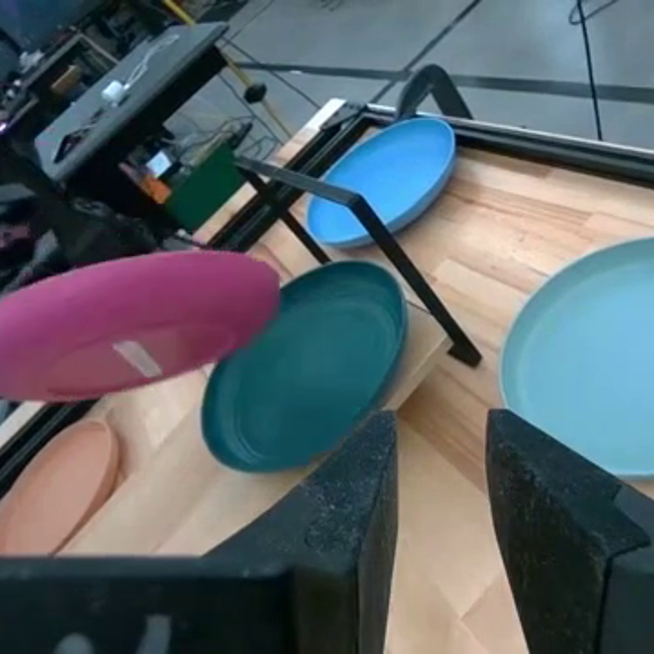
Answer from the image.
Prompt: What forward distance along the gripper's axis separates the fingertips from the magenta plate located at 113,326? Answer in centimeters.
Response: Approximately 18.5 centimeters.

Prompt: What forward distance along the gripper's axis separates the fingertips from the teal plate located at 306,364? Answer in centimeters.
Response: Approximately 35.9 centimeters.

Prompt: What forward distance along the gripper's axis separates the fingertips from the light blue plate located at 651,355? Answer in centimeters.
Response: Approximately 26.7 centimeters.

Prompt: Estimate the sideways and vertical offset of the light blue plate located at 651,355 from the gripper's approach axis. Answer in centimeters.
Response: Go 16.2 centimeters right and 9.8 centimeters down.

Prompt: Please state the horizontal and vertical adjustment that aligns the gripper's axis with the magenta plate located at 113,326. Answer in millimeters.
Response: It's 153 millimeters left and 48 millimeters down.

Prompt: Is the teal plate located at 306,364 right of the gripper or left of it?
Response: From what I can see, left.

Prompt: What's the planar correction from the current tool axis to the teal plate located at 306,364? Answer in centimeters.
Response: You'd move 8.4 centimeters left and 14.6 centimeters down.

